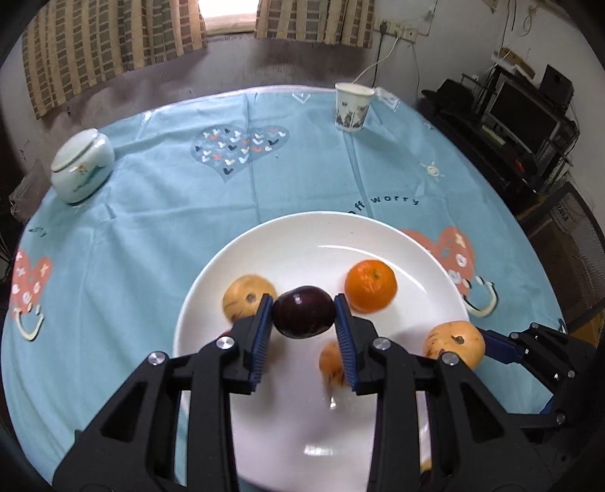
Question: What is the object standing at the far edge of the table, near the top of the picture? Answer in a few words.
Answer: A white patterned paper cup

Question: How far away does the surface at <224, 378> sit from the point where this was shot?
Answer: 65 mm

Question: How far is the white plate at <287, 242> from where the picture was taken?
Answer: 219 mm

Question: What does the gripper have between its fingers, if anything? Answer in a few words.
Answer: A dark purple, rounded fruit

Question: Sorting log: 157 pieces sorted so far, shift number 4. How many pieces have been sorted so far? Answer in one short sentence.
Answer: So far, 157 pieces have been sorted.

Question: Depth reading at the surface at <145, 235>?
Answer: 232 mm

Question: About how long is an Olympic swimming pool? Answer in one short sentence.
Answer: An Olympic swimming pool is 50 metres long.

Question: I'm trying to figure out if the dark purple plum at <303, 311> or the paper cup at <352, 106> is closer to the camera. Which?
Answer: The dark purple plum

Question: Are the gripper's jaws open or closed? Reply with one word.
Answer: Open

